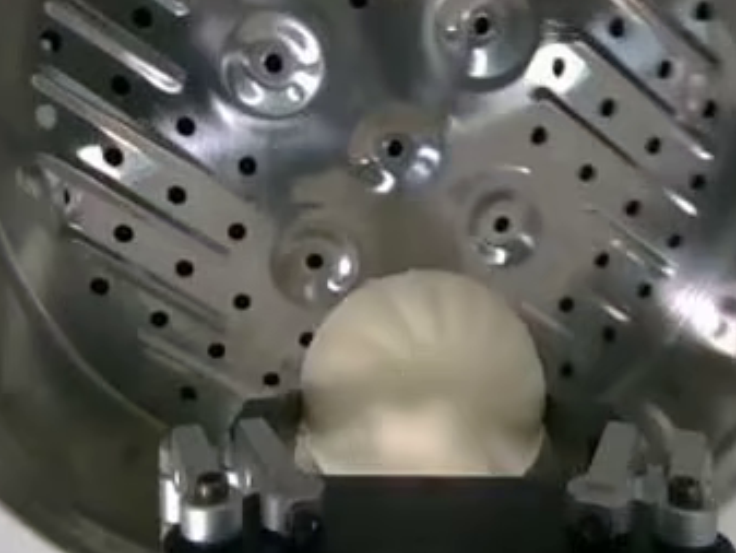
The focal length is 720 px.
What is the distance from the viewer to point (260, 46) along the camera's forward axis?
0.239m

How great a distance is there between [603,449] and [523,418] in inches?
2.11

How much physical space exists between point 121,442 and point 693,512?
0.635ft

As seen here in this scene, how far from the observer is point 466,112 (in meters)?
0.252

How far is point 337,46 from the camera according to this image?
0.789ft

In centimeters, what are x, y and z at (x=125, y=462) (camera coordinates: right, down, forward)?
(-8.4, 6.4, 25.4)

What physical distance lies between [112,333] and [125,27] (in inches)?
4.41

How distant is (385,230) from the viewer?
0.877 feet

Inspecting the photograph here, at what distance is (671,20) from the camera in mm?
245

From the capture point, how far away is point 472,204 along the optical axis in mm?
266

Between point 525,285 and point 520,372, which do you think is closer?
point 520,372

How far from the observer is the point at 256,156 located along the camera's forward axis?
253 millimetres

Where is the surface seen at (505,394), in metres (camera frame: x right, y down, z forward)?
(0.044, 0.037, 0.230)

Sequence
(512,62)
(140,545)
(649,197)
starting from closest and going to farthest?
(140,545), (512,62), (649,197)

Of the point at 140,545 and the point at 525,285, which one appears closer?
the point at 140,545

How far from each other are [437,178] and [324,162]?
4.2 cm

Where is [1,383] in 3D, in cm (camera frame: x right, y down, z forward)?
(-11.4, 3.3, 22.7)

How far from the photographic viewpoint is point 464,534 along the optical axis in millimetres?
147

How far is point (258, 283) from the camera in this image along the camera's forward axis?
0.273 meters

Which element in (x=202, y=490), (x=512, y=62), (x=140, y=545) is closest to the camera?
(x=202, y=490)

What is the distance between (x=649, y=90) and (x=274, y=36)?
0.136m

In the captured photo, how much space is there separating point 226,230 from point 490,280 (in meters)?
0.102

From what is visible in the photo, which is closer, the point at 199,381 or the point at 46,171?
the point at 46,171
